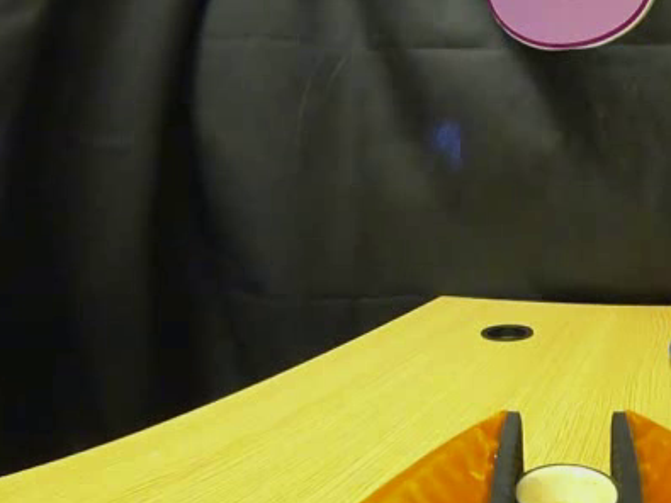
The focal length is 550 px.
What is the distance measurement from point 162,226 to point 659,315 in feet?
1.96

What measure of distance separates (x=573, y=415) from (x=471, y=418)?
0.07 metres

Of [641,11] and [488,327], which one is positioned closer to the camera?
[641,11]

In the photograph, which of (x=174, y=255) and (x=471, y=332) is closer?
(x=471, y=332)

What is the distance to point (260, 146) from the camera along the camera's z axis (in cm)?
67.3

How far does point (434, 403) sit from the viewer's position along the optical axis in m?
0.38

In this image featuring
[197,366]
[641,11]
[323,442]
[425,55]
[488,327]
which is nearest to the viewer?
[323,442]

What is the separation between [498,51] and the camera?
1.918ft

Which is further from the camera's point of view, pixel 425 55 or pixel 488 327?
pixel 425 55

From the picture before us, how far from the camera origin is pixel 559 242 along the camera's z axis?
59.8 centimetres

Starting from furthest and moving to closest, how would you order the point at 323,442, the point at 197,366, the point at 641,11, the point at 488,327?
the point at 197,366 → the point at 488,327 → the point at 641,11 → the point at 323,442

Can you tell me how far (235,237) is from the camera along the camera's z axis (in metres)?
0.69

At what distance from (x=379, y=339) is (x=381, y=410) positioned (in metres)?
0.18

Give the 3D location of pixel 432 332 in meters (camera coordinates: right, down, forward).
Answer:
(0.099, 0.098, 0.572)

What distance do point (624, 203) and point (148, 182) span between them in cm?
56.2

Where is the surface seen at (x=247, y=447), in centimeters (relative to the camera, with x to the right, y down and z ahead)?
(-6.6, 13.6, 32.3)

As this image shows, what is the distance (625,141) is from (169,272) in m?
0.58

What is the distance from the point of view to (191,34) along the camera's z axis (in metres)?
0.63

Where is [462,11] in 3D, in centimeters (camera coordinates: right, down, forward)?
(13.8, -33.5, 59.9)

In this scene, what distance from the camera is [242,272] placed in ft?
2.31

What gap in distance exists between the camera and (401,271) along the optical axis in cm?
71.5

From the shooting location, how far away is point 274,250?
697mm

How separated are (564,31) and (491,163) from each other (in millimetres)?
200
